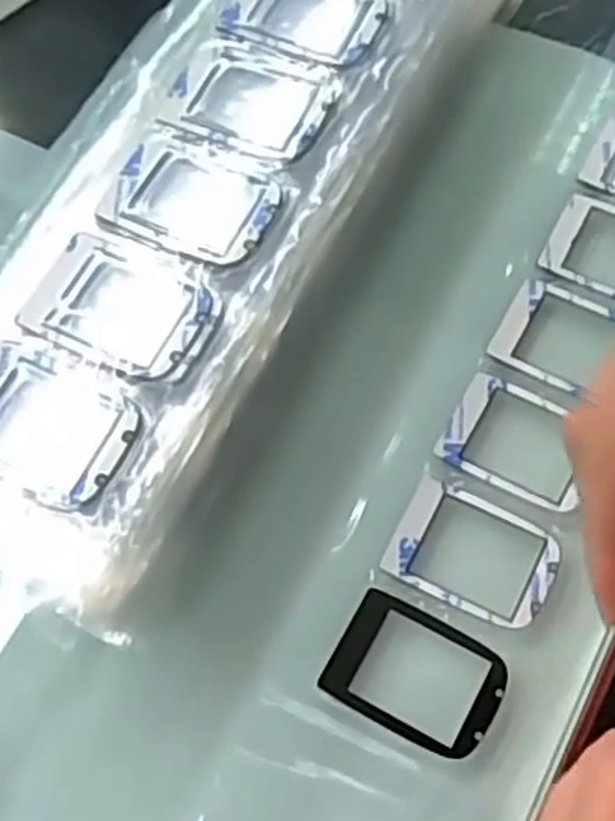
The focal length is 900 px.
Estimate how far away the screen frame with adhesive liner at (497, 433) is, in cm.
29.9
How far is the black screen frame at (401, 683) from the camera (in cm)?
27.3
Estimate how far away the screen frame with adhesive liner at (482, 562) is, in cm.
28.6
